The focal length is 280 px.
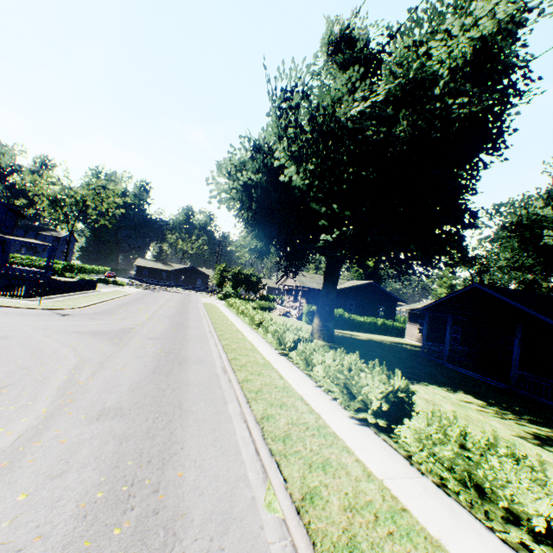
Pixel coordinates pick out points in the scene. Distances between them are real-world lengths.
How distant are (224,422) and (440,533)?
4.55m

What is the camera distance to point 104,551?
10.6ft

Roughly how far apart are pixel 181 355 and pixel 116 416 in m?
5.60

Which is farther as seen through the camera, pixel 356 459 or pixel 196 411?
pixel 196 411

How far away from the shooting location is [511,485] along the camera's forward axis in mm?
4617

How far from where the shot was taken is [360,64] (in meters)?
15.5

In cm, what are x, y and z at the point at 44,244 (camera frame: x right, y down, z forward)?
(-2496, -339, 2975)

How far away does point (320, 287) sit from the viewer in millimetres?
36594

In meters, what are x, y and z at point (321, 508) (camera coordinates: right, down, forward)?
(0.71, 3.61, 4.30)

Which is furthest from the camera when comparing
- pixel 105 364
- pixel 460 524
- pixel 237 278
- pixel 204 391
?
pixel 237 278

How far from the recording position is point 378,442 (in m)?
6.69

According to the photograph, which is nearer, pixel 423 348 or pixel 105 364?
pixel 105 364

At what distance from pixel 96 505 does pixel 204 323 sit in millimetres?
17754

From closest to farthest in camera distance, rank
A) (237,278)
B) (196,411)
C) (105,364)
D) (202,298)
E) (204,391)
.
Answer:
(196,411)
(204,391)
(105,364)
(202,298)
(237,278)

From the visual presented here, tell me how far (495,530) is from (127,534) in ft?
18.1

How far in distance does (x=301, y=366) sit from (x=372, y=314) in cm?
2885

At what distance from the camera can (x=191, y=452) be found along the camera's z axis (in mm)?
5355

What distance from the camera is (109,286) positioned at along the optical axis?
42469 millimetres

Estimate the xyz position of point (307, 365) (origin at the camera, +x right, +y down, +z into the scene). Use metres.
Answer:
(1.35, 3.90, 12.16)

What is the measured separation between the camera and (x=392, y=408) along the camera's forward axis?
295 inches

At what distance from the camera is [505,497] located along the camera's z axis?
442cm

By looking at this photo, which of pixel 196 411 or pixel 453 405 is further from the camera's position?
pixel 453 405

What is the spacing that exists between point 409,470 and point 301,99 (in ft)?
42.2
